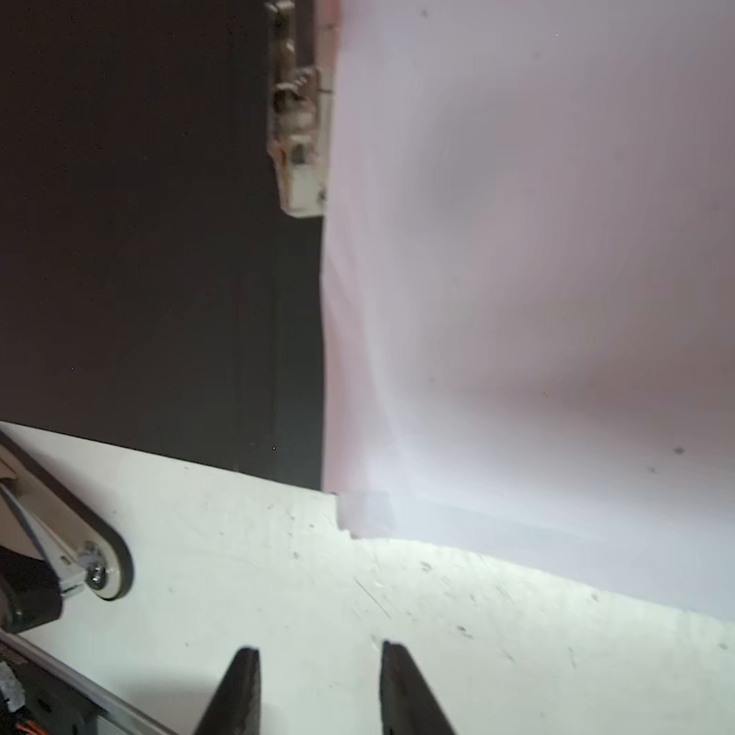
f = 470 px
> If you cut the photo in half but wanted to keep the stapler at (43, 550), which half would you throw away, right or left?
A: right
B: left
A
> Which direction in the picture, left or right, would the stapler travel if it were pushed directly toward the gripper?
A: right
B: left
A
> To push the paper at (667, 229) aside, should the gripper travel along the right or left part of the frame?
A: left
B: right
B
